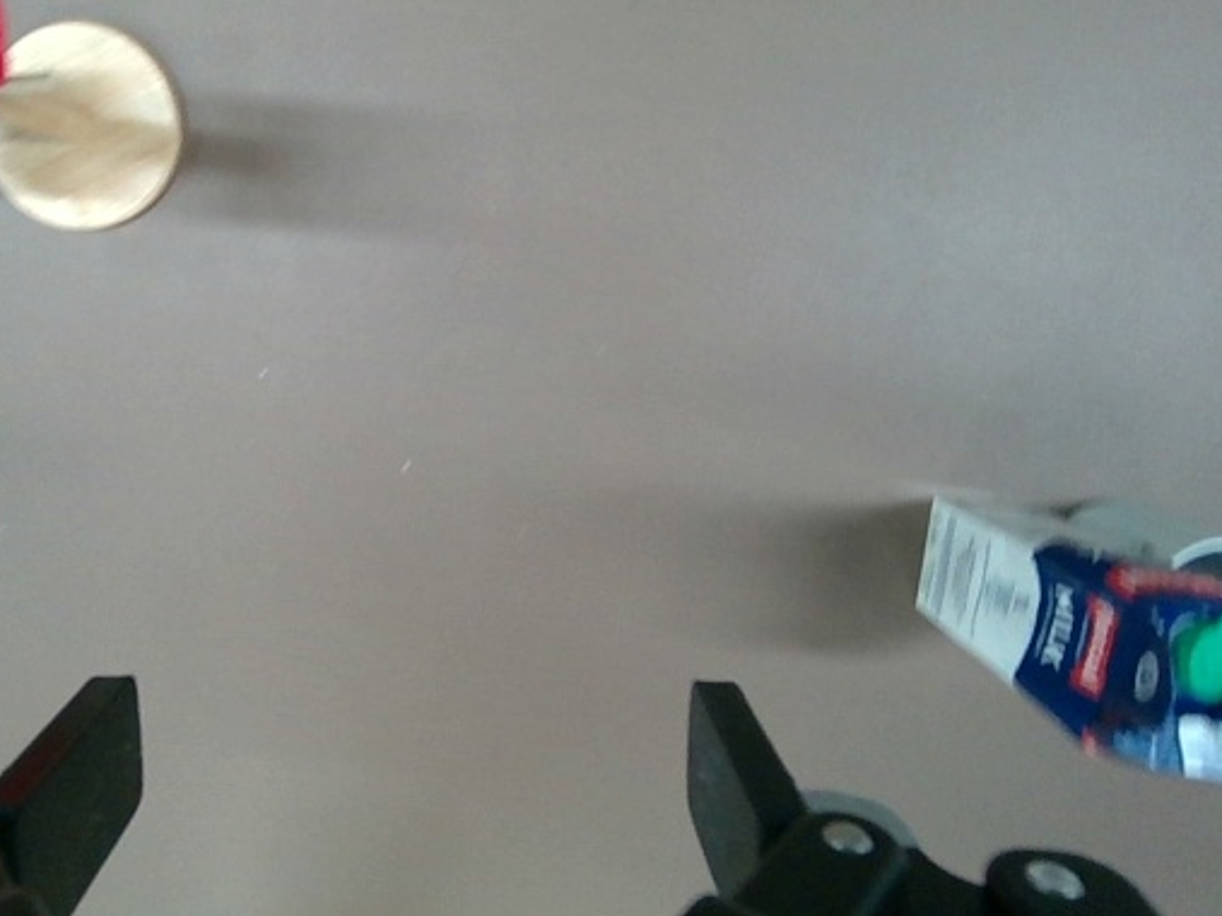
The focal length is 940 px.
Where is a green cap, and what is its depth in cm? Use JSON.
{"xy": [1201, 676], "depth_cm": 39.3}
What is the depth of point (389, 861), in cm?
63.7
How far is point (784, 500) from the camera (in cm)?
59.2
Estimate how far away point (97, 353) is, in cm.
59.7
